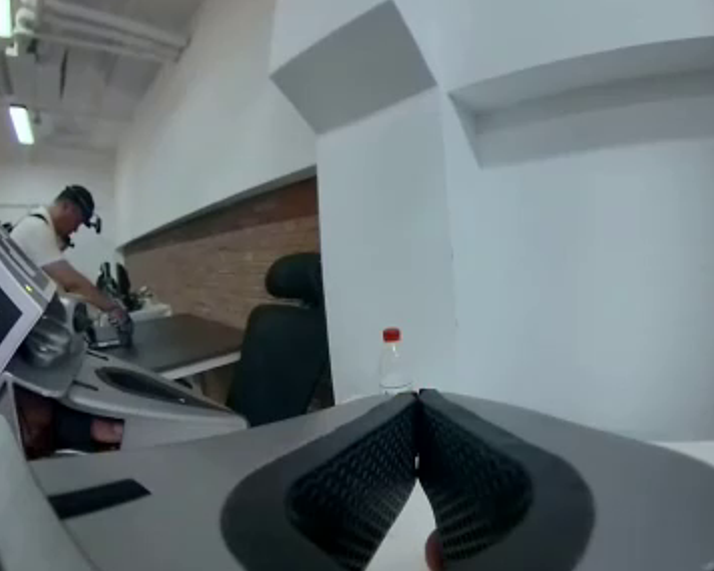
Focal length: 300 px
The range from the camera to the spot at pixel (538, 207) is 20.3 inches.
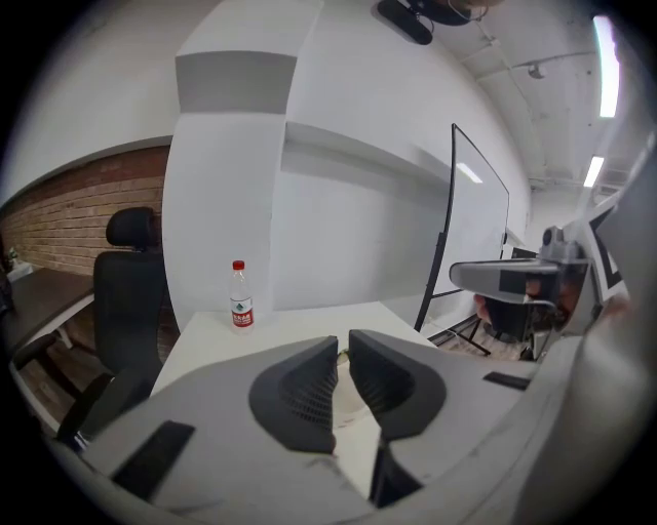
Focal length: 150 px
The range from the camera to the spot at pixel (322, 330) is 18.6 inches.
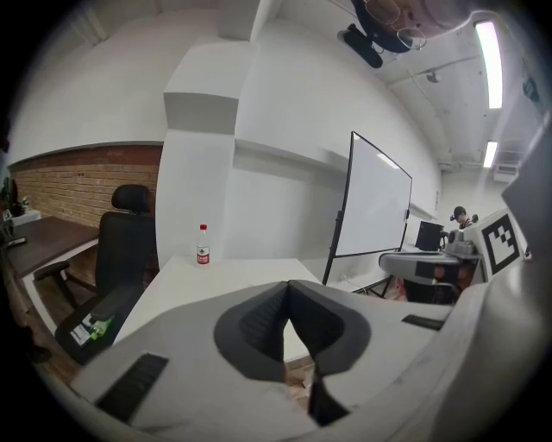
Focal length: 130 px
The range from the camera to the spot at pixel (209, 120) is 18.8 inches.
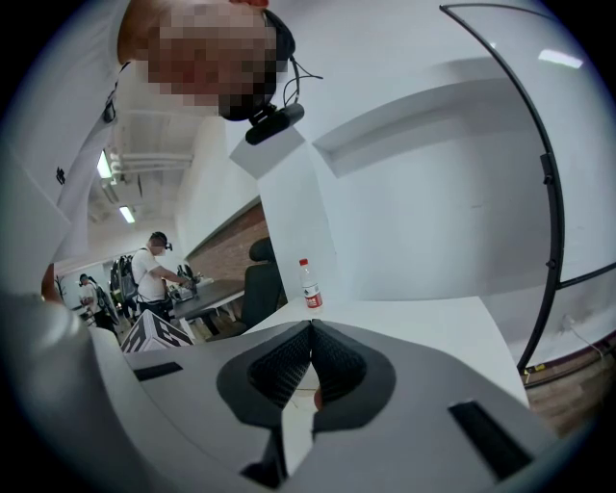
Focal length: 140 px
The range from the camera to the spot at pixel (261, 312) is 33.0 inches.
